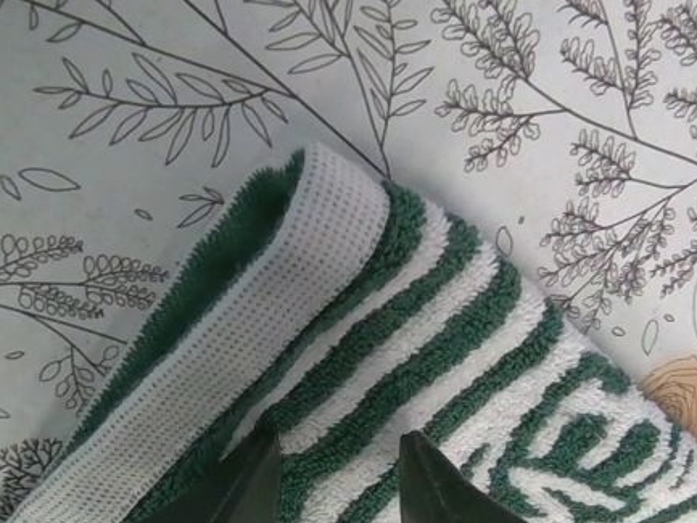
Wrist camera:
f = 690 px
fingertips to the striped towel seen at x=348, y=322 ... 27 mm.
